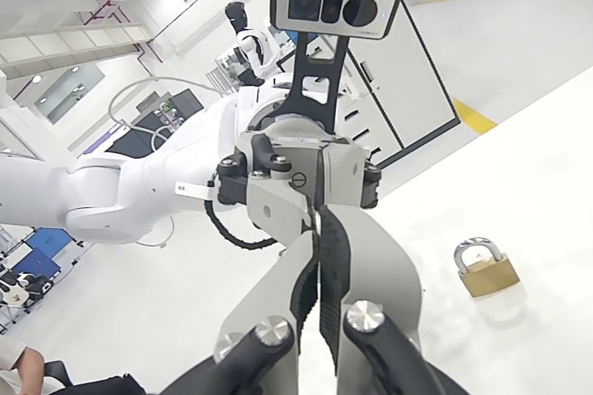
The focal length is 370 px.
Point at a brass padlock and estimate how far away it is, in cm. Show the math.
Position in the image: (491, 274)
Opposite edges: (460, 278), (504, 254)
Span in the image = sqrt((504 - 460)^2 + (278 - 254)^2) = 50 px
Actual span ≈ 4.2 cm
Distance from the camera = focal length * actual span / span in the image = 370 * 4.2 / 50 = 31.1 cm
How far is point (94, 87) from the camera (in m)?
5.689
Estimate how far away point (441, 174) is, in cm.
52.9
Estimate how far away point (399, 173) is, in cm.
220.8
